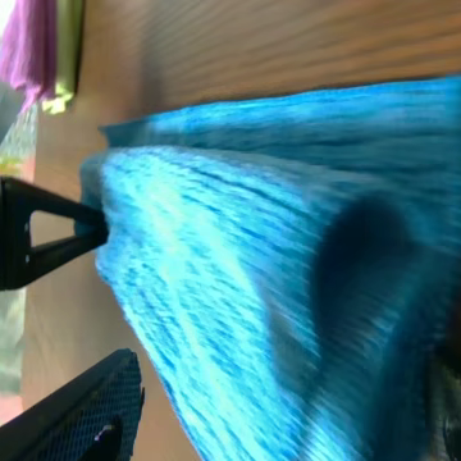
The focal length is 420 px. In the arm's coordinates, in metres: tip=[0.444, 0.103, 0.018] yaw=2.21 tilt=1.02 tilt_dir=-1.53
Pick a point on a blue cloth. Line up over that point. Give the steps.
Blue cloth: at (286, 202)
Spot straight below the gripper: (367, 362)
Offset right in the picture ≈ -0.003 m
Offset up in the picture ≈ 0.041 m
Picture right, in the arm's axes = (cos(yaw), sin(yaw)) = (cos(2.21), sin(2.21)) = (-0.597, 0.803)
Picture up, in the arm's axes = (-sin(yaw), cos(yaw)) = (-0.803, -0.597)
Move = offset right × picture right + offset up × picture up = -0.003 × (-0.597, 0.803) + 0.041 × (-0.803, -0.597) = (-0.031, -0.027) m
Goal = tip + move = (0.444, 0.103) + (-0.031, -0.027) = (0.413, 0.076) m
Length of the move = √((-0.031)² + (-0.027)²) = 0.041 m
Lined up before moving (within 0.02 m)? 0.041 ≥ 0.02, so no
